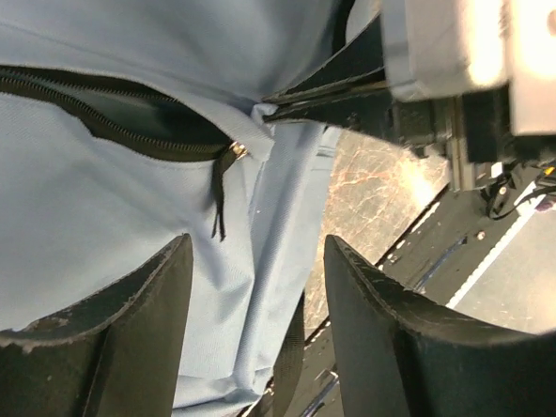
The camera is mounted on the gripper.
[request] how far to the zipper at (15,83) from the fingertips
[reply] Distance is 14.4 cm.
